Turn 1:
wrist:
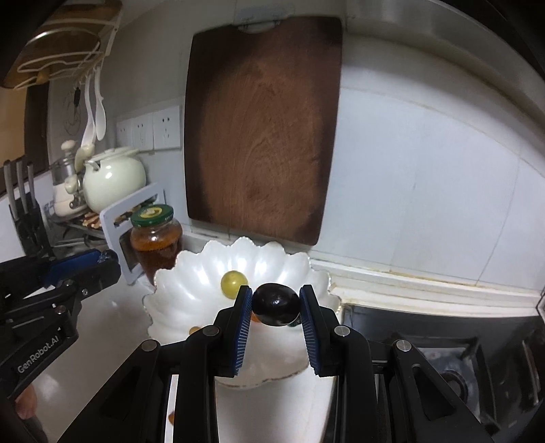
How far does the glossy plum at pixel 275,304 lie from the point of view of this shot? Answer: 10.9 centimetres.
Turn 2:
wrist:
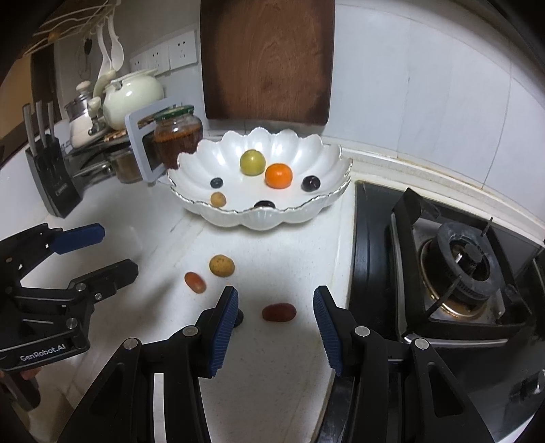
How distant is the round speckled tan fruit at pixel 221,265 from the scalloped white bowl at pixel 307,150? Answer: 28.5 centimetres.
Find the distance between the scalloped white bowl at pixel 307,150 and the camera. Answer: 38.5 centimetres.
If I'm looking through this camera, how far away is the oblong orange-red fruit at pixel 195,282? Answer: 21.2 centimetres.
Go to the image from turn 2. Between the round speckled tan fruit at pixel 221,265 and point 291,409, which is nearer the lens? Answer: Point 291,409.
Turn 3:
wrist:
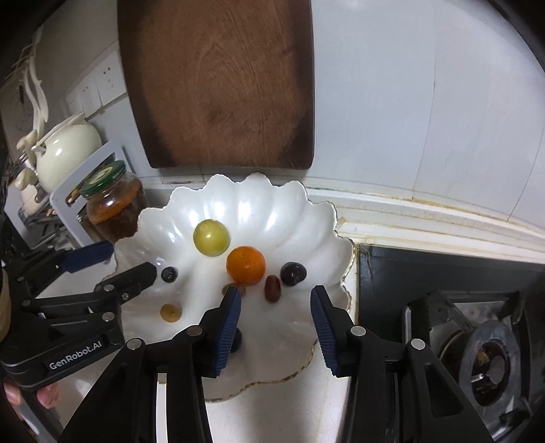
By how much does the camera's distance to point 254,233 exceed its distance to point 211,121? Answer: 7.2 centimetres.
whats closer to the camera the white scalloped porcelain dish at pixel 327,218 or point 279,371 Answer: Point 279,371.
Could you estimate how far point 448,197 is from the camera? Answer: 24.2 centimetres.
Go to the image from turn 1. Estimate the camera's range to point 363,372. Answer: 5.0 centimetres.
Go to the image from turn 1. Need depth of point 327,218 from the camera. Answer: 36.2 centimetres.
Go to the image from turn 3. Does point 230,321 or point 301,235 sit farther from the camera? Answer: Point 301,235.
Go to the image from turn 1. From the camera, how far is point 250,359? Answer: 25.1 centimetres.
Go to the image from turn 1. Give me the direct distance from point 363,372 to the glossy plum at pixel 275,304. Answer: 6.5 centimetres.
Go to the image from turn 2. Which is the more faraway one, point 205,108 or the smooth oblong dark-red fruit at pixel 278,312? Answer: Point 205,108.
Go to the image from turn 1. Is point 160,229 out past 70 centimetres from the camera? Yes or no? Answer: No.
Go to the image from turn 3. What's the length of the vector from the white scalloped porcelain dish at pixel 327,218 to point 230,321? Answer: 17.4 centimetres.
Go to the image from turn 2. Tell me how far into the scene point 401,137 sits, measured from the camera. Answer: 33.4 centimetres.
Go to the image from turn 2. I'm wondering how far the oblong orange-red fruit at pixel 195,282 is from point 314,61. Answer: 38.7 centimetres.
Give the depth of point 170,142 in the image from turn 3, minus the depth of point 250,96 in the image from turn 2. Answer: -8.9 centimetres.
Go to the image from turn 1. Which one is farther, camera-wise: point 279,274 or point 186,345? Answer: Point 279,274.
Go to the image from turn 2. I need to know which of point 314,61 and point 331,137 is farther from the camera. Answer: Point 331,137.
